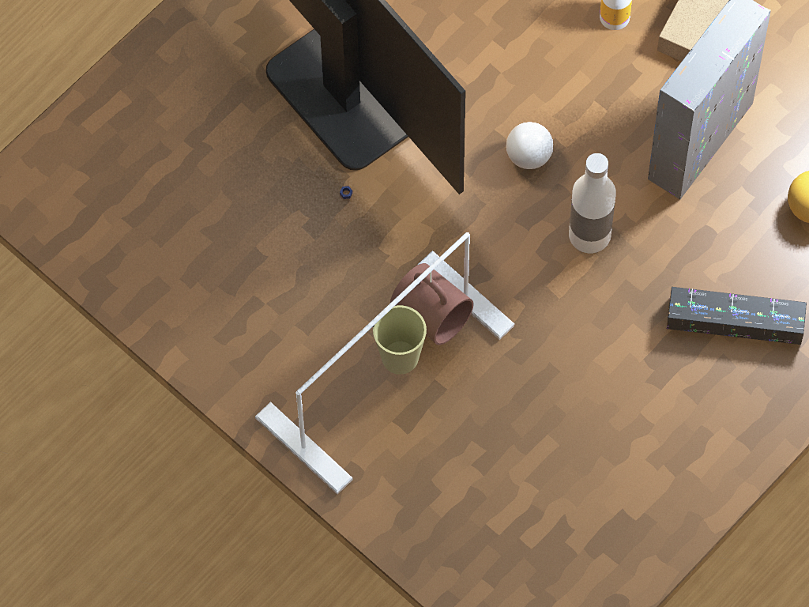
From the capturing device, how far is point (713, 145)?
482.6 centimetres

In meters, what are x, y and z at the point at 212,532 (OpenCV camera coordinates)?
(-0.316, 0.376, 5.612)

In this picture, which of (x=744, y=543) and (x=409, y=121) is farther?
(x=744, y=543)

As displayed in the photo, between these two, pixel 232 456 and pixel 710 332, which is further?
pixel 232 456

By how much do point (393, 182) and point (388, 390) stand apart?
0.319 m

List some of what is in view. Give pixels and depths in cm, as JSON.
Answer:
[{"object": "mug", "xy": [435, 303], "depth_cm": 464.2}]

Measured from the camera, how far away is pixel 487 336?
476.6 cm

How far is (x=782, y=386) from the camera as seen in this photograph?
15.526 feet

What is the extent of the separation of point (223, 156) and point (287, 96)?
129 millimetres

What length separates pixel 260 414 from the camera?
470.9 cm

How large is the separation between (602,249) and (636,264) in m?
0.053

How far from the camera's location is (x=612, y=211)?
472.4 centimetres

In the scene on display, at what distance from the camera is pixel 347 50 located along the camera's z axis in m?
4.727

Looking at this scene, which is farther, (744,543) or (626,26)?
(744,543)

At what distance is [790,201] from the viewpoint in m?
4.798

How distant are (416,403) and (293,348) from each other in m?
0.191

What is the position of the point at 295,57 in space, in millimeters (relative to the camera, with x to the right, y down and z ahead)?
(-158, -355, 4930)

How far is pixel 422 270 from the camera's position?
4.671 metres
